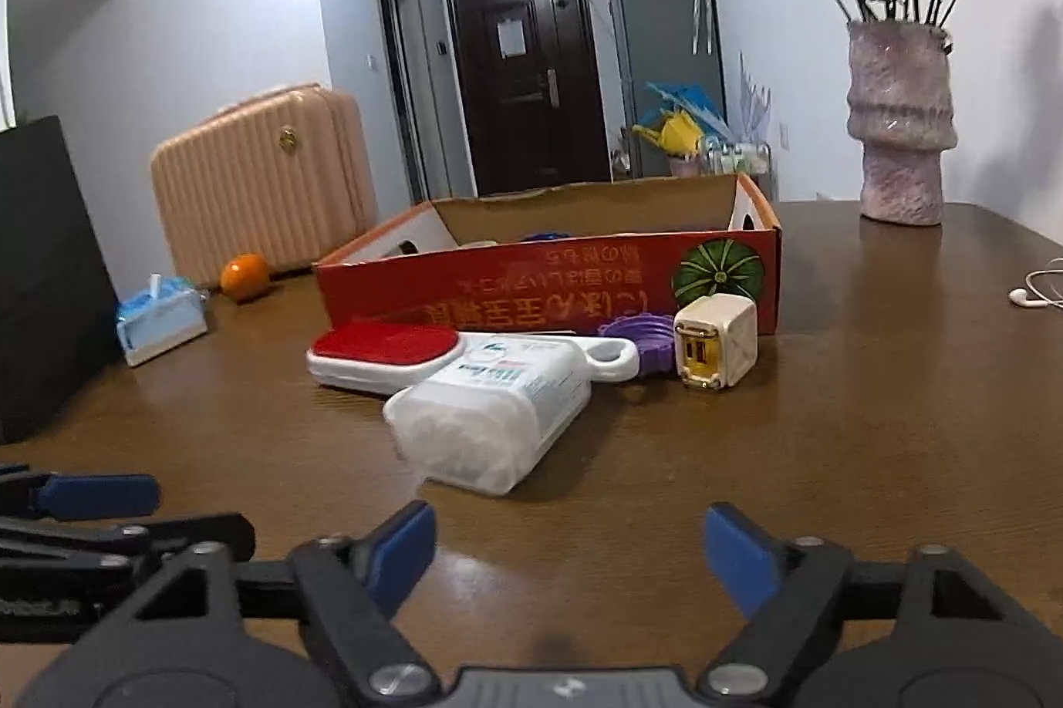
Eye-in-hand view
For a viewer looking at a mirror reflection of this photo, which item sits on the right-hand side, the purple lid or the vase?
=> the purple lid
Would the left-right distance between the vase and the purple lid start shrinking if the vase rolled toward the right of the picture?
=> no
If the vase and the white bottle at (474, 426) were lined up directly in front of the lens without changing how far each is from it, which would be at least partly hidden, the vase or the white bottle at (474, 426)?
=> the vase
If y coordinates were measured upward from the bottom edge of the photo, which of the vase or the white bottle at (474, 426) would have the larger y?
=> the vase
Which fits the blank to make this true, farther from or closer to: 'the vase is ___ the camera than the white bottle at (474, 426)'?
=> farther from
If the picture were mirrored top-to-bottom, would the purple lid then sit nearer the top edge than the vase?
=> yes
